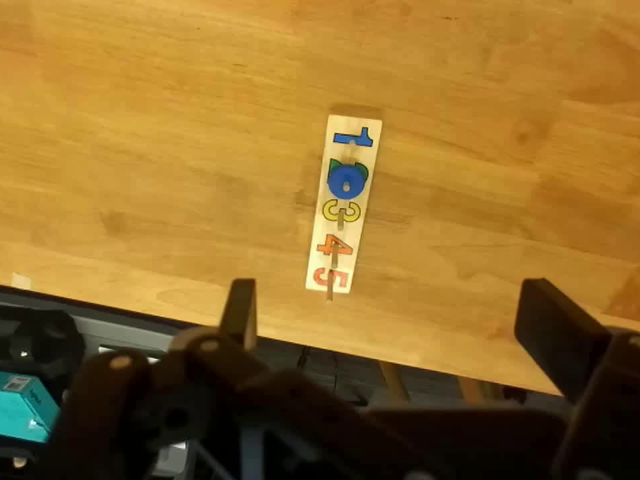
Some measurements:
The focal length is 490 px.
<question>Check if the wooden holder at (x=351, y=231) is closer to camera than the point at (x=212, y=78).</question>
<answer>nope</answer>
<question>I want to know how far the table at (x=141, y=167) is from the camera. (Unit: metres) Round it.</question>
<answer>Roughly 0.53 metres from the viewpoint.</answer>
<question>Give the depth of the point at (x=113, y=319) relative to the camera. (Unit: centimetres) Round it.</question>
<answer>It's about 106 centimetres away.</answer>
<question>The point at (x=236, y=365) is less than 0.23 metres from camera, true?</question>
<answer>yep</answer>
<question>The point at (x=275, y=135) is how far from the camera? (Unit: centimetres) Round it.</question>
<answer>The depth is 50 centimetres.</answer>
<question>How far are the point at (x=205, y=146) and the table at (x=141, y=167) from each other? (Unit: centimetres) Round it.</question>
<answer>About 8 centimetres, straight-line.</answer>
